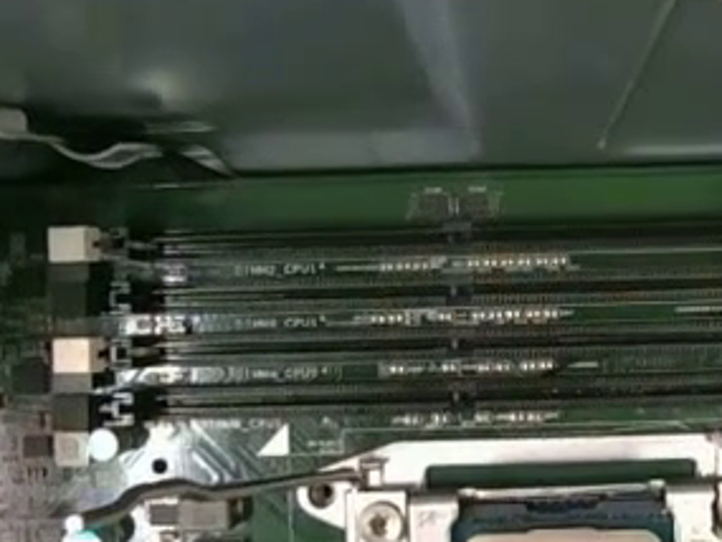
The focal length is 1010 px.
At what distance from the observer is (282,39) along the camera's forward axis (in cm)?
12.1

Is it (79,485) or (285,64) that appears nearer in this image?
(285,64)

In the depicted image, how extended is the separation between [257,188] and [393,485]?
0.064 meters

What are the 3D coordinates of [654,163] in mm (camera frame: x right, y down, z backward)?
(57, -21, -191)

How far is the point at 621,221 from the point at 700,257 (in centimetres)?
1.7

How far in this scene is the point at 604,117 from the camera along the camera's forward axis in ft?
0.504

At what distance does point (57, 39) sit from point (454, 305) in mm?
94

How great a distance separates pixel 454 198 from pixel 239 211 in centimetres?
4.2

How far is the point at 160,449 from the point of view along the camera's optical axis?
206mm

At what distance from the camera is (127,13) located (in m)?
0.116

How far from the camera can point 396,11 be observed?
0.107 m

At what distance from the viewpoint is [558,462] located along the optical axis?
0.191 metres

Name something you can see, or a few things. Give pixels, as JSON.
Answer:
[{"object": "thin lever wire", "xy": [224, 495]}]

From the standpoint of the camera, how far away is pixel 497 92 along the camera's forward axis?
13.8cm

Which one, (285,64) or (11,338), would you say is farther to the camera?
(11,338)

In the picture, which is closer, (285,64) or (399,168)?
(285,64)

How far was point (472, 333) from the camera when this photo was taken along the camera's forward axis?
0.196 m

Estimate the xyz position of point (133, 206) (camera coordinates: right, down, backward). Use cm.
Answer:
(-4.4, -1.3, -20.8)
